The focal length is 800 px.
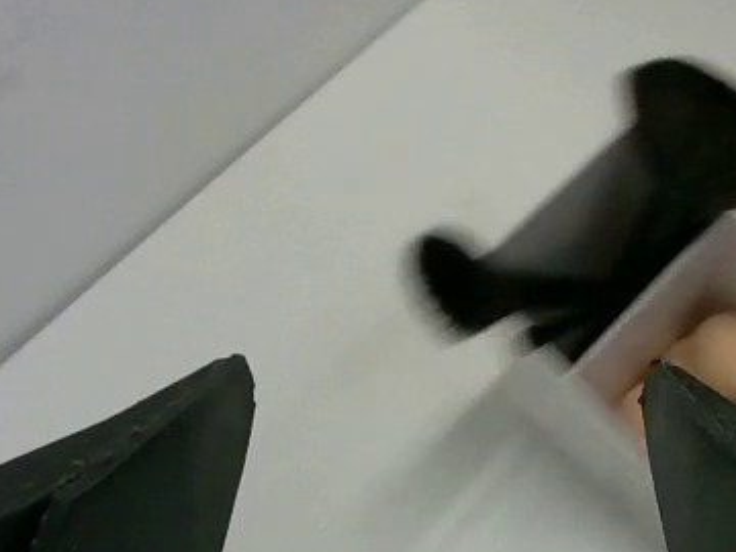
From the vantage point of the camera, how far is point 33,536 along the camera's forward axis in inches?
3.28

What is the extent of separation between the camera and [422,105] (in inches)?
19.73

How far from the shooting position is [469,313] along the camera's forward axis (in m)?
0.254

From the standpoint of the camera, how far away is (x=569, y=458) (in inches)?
14.53

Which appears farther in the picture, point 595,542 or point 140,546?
point 595,542

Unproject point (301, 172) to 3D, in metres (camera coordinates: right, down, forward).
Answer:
(-0.039, -0.063, 0.497)

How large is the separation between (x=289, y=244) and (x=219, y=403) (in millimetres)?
339

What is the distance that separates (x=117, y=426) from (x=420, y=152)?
0.388 metres

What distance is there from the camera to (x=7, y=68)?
0.399 metres

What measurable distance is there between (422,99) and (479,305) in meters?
0.272

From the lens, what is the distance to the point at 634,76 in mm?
276

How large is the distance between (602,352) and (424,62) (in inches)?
11.49

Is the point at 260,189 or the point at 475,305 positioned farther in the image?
the point at 260,189

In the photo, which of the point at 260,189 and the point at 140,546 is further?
the point at 260,189

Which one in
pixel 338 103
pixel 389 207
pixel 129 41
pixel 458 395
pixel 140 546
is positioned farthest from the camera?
pixel 338 103

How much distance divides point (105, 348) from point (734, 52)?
408mm

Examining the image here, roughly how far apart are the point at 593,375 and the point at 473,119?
235 millimetres

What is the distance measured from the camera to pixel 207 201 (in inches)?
19.82

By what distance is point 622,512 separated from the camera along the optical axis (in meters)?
0.351

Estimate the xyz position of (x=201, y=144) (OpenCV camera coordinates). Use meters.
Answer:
(-0.098, -0.079, 0.500)

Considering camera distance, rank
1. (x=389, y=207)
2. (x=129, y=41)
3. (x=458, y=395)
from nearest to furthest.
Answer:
(x=458, y=395), (x=129, y=41), (x=389, y=207)

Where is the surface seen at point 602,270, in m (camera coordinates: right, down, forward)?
(0.103, -0.002, 0.343)

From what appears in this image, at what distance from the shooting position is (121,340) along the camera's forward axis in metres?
0.468
